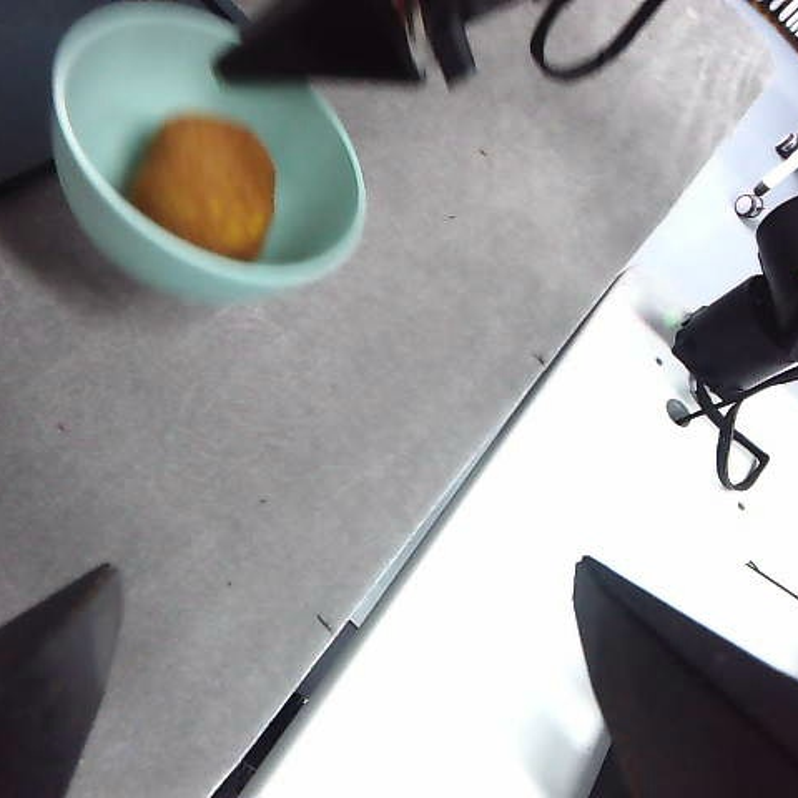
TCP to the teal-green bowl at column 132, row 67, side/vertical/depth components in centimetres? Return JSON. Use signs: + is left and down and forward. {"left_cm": 9.4, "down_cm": -9.1, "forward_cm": 24.8}
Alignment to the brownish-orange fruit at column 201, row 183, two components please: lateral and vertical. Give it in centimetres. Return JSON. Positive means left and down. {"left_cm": 6.4, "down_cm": -4.5}
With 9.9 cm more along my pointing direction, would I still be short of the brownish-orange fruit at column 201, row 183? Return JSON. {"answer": true}
